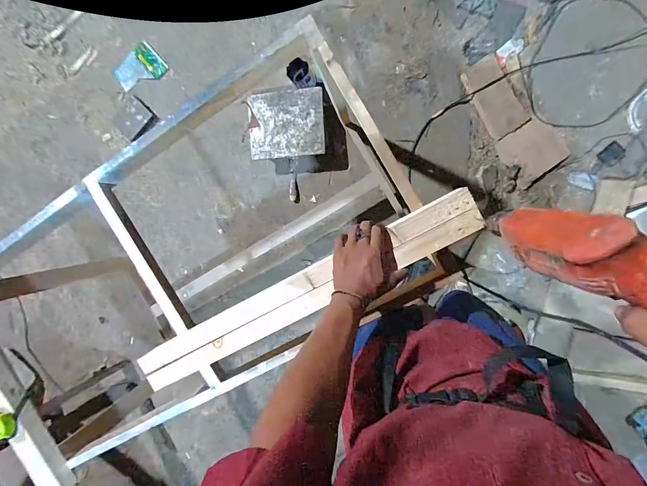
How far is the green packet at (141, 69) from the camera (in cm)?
141.0
